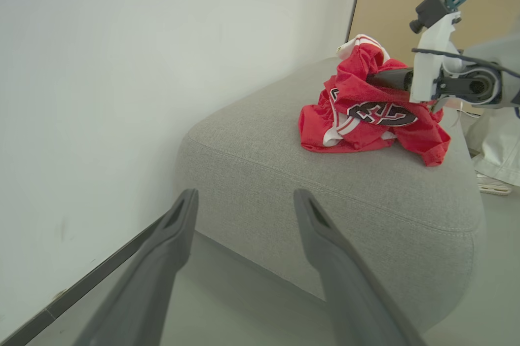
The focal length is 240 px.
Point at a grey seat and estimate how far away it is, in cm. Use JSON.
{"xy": [403, 207], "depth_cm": 31.0}
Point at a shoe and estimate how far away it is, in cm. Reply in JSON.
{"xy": [493, 186], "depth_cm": 83.2}
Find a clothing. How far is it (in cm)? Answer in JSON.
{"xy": [363, 115], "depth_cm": 34.6}
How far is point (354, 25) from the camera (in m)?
1.394
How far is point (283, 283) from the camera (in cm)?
55.6
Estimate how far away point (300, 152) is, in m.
0.384
